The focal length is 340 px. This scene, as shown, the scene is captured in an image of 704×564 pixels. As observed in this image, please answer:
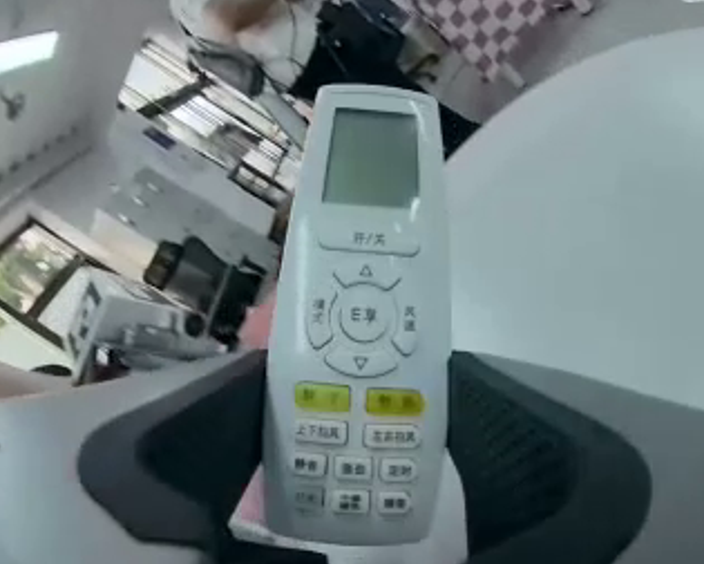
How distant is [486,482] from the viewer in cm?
8.3

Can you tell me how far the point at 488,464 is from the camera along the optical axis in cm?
8.3

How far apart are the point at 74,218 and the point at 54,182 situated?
505 mm

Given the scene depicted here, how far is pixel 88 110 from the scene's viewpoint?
281.4 centimetres

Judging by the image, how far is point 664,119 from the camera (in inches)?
6.07

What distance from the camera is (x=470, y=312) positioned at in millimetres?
262

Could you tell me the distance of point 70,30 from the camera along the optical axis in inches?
69.06

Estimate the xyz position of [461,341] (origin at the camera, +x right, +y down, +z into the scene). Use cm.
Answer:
(8.3, 4.8, 25.9)

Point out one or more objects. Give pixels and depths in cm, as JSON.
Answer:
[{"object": "white remote control", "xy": [356, 296], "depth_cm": 9.9}]

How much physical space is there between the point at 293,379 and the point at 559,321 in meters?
0.171

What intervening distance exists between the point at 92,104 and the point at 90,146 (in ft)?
1.925

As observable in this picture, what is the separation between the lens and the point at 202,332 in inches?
10.32

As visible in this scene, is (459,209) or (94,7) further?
(94,7)

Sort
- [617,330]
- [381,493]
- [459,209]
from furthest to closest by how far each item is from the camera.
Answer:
1. [459,209]
2. [617,330]
3. [381,493]

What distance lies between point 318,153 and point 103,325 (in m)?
0.201

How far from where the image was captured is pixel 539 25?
133.4cm

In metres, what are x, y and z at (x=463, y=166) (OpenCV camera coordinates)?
(0.123, -0.121, 0.338)

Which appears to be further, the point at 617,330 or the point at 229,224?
the point at 229,224
